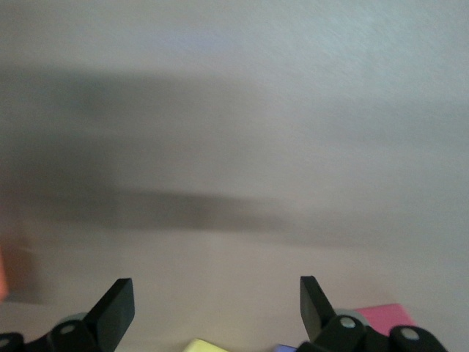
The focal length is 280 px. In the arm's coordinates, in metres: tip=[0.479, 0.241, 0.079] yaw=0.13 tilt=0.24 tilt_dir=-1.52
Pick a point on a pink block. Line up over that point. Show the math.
Pink block: at (383, 318)
Where the gripper would land: (223, 214)
Offset right in the image ≈ 0.149 m
Offset up in the image ≈ -0.109 m
Image right, in the arm's axes = (cos(yaw), sin(yaw)) = (cos(0.13), sin(0.13)) = (0.992, 0.130)
Image up, in the arm's axes = (-sin(yaw), cos(yaw)) = (-0.130, 0.992)
Move = offset right · image right + offset up · image up = 0.149 · (0.992, 0.130) + (-0.109) · (-0.130, 0.992) = (0.162, -0.089) m
New position = tip + move = (0.479, 0.241) + (0.162, -0.089) = (0.641, 0.152) m
Length of the move = √(0.162² + (-0.089)²) = 0.185 m
Lined up already (within 0.02 m)? 0.185 ≥ 0.02, so no
